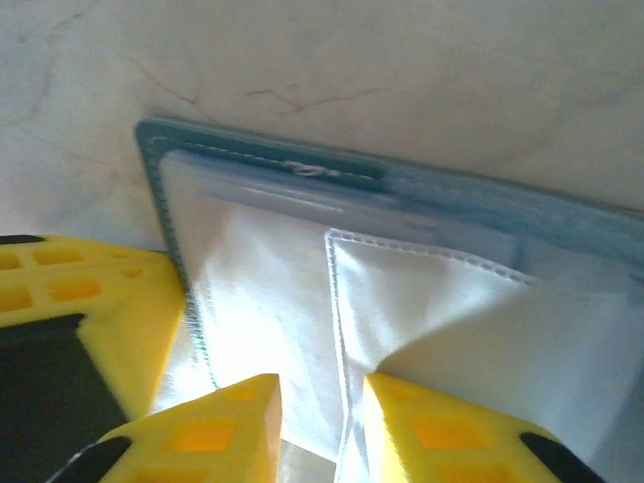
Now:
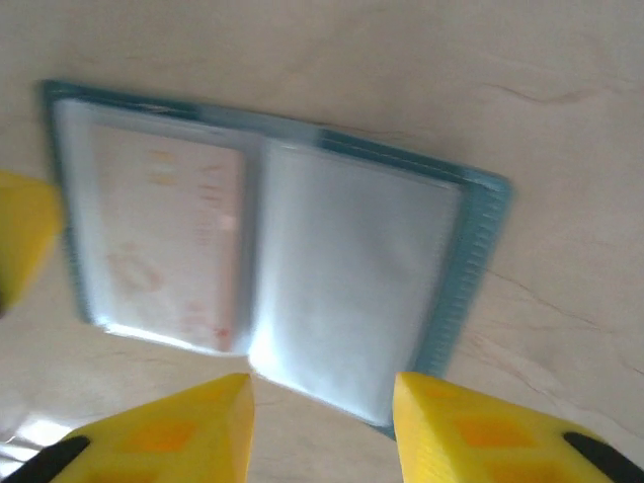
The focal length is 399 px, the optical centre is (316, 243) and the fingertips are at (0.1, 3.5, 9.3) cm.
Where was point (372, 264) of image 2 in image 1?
out of view
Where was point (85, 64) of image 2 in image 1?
[182, 105]
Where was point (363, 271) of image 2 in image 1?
out of view
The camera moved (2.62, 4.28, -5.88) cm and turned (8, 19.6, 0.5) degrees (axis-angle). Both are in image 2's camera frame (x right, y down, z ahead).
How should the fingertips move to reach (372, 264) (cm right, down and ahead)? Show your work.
Same point in image 1: out of view, so can't triangulate
Estimated depth ≈ 12.8 cm
Right of the camera = (x - centre x) × depth / focal length = (372 - 316) × 12.8 / 399 = 1.8 cm
Down from the camera = (y - centre y) × depth / focal length = (264 - 243) × 12.8 / 399 = 0.7 cm
Offset = (right, down, depth) - fingertips = (1.8, 0.7, 12.8) - (0.1, 3.5, 9.3) = (1.7, -2.8, 3.5) cm
Would the fingertips close on that exact spot? no
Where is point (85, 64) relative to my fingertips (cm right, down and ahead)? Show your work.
Same point in image 1: (182, 105)
Lens distortion: small
Without the rotation = (182, 105) rotated by (-8, -19.6, -0.5) degrees = (12, 146)
Shift in y = 146 - 64 = 82 px
Pixels from centre = 146 - 243 = -97 px
Depth = (focal length × move down - pixels from centre × move ahead) / shift = (399 × 4.28 - (-97) × (-5.88)) / 82 = (1707.72 - 570.36) / 82 = 1137.36 / 82 = 13.9 cm
Right of the camera = (x - centre x) × depth / focal length = (85 - 316) × 13.9 / 399 = -8.0 cm
Down from the camera = (y - centre y) × depth / focal length = (64 - 243) × 13.9 / 399 = -6.2 cm
Offset = (right, down, depth) - fingertips = (-8.0, -6.2, 13.9) - (0.1, 3.5, 9.3) = (-8.1, -9.7, 4.6) cm
Would the fingertips close on that exact spot? no
